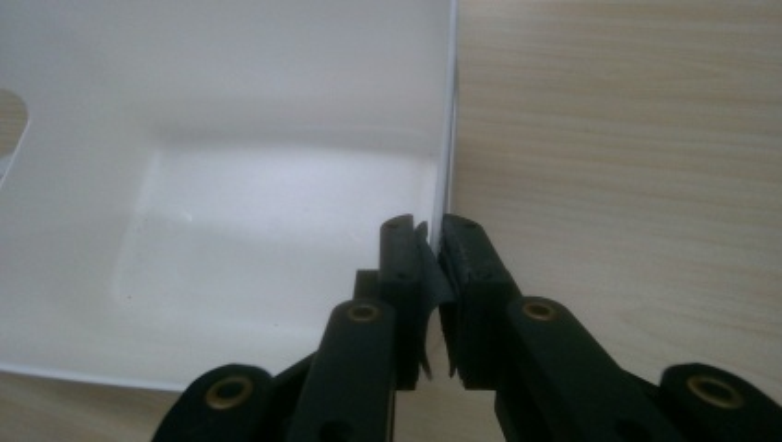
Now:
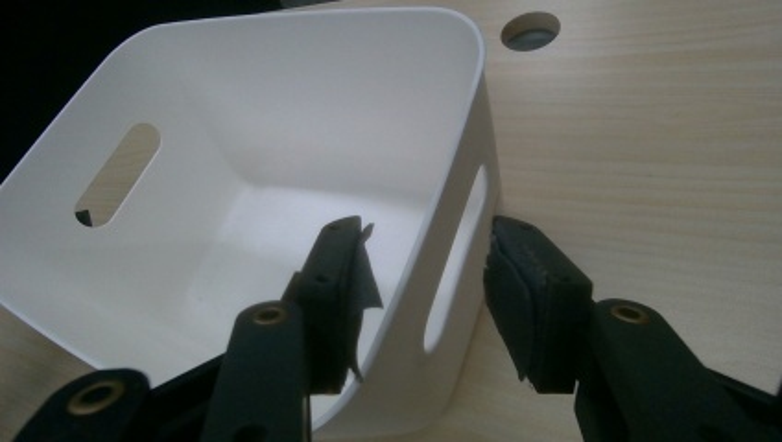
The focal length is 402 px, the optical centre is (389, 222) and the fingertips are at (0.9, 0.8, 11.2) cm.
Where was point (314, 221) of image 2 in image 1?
[248, 184]
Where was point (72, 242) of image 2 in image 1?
out of view
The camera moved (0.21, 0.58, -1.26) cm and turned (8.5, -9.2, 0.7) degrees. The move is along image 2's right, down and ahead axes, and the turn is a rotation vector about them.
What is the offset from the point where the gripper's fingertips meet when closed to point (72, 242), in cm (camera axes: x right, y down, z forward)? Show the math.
Match in image 1: out of view, so can't triangulate
Depth by eye ≈ 25.8 cm
Right of the camera ≈ -20.6 cm
Down from the camera ≈ 1.3 cm
Offset = (right, down, depth) − fingertips = (-20.6, 1.3, 25.8) − (0.9, 0.8, 11.2) = (-21.5, 0.5, 14.6) cm
Is that point where the fingertips would close? no
